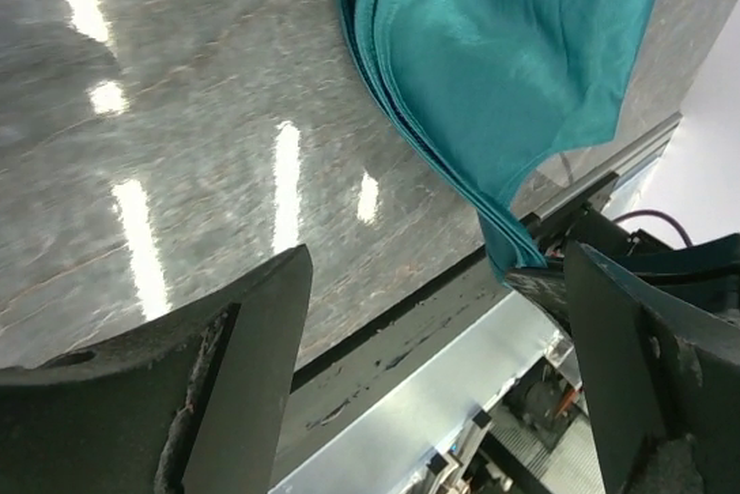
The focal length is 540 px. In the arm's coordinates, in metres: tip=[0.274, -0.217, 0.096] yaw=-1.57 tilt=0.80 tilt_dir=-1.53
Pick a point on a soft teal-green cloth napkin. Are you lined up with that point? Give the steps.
Soft teal-green cloth napkin: pixel (495, 8)
Going straight down, the gripper lands at: (257, 109)
Offset right in the image ~ 0.126 m
Offset up in the image ~ -0.012 m, after correcting for the viewing angle (in raw pixels, the point is above the landing spot)
Image right, in the arm's axes = (cos(yaw), sin(yaw)) = (cos(-1.57), sin(-1.57)) = (0.001, -1.000)
Image up, in the arm's axes = (-sin(yaw), cos(yaw)) = (1.000, 0.001)
Move = offset right * image right + offset up * image up = 0.126 * (0.001, -1.000) + (-0.012) * (1.000, 0.001) = (-0.012, -0.126) m
Target = tip + move = (0.274, -0.217) + (-0.012, -0.126) = (0.262, -0.343) m
Length of the move = sqrt((-0.012)**2 + (-0.126)**2) = 0.127 m
Lined up (within 0.02 m)? 0.127 >= 0.02, so no
